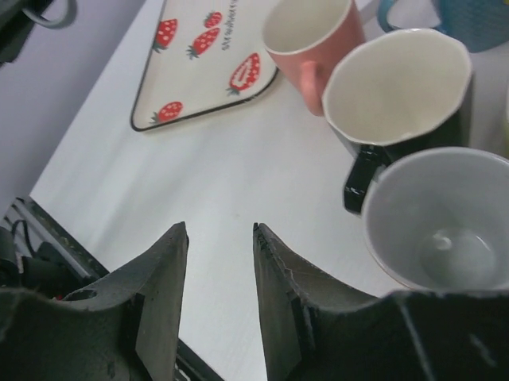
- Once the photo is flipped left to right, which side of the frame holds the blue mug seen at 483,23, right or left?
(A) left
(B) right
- A
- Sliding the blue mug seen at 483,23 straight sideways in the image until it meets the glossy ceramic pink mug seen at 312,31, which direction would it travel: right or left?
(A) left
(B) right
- A
